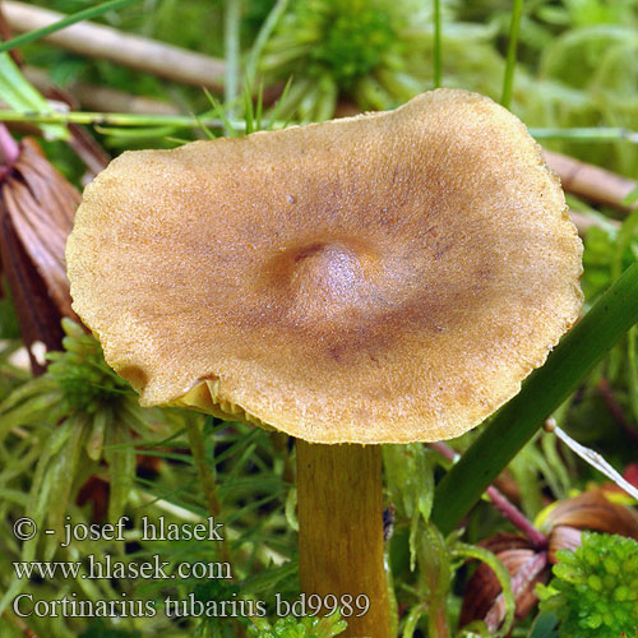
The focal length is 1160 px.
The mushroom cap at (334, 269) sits 0.089 meters from the camera.
